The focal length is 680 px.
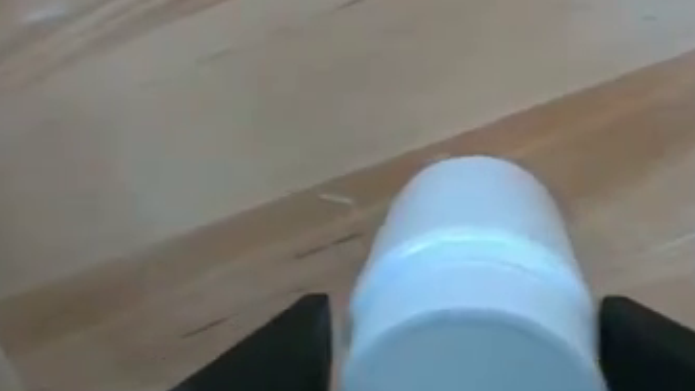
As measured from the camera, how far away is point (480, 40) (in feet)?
0.525

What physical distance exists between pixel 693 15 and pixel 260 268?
12.9cm

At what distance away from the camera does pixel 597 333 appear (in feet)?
0.312

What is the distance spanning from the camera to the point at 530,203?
134 mm

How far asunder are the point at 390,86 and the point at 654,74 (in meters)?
0.063

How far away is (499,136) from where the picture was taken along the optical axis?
0.552ft

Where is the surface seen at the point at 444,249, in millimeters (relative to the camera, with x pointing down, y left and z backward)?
(8, -14, -95)

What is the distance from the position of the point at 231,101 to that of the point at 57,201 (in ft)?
0.198

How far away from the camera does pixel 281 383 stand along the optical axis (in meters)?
0.077

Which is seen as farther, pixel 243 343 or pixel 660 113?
pixel 660 113

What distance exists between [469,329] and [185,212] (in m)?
0.125

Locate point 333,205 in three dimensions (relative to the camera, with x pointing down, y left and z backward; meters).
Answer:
(0.003, 0.003, -0.183)

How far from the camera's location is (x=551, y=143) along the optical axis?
0.546ft

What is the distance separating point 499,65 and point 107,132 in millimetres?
104

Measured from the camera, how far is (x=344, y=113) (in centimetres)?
17.3

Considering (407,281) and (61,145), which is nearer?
(407,281)

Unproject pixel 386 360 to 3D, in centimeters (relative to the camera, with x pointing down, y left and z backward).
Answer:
(2.1, -0.5, -8.6)

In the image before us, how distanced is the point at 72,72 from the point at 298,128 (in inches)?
2.36

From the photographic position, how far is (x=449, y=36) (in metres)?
0.161

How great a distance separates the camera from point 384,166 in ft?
0.578

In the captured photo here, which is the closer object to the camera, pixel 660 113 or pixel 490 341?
pixel 490 341
